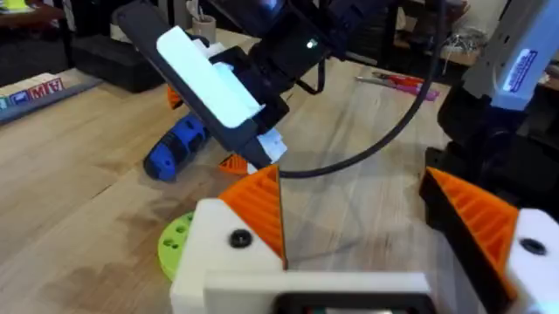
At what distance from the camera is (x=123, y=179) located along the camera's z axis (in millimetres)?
405

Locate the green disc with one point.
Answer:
(177, 249)

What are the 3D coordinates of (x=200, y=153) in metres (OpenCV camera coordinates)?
(-0.113, -0.010, 0.469)

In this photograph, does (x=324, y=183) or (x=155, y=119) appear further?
(x=155, y=119)

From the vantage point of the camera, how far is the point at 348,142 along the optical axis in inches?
21.63

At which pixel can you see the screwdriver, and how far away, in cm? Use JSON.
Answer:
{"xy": [409, 85], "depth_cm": 78.5}

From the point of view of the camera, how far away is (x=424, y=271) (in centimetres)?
35.0

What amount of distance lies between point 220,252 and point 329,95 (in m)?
0.62

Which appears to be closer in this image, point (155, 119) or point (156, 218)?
point (156, 218)

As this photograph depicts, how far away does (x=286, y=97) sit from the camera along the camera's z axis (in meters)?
0.66

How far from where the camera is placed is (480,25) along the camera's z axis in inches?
77.07

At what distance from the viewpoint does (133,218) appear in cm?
35.6

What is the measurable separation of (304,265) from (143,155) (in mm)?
271

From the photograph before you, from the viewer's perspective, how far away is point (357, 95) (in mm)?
723

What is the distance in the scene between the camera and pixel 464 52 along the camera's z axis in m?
1.85

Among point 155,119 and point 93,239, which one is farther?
point 155,119

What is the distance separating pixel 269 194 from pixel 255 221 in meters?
0.02

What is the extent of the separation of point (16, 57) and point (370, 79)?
303.3 cm

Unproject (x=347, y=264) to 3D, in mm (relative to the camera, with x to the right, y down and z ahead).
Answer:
(76, 113, 344)
